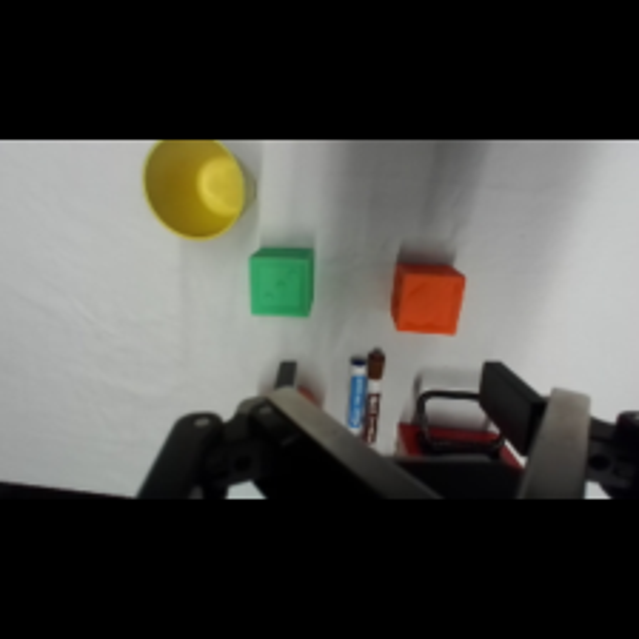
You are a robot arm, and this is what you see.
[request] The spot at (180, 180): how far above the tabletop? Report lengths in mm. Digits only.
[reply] 30
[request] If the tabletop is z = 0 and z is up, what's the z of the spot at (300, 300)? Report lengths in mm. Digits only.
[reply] 50
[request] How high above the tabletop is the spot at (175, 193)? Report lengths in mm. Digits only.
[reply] 41
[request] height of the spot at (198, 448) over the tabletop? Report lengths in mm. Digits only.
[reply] 288
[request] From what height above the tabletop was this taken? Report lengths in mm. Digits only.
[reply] 359
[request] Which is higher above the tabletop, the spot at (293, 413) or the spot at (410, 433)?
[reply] spot at (293, 413)
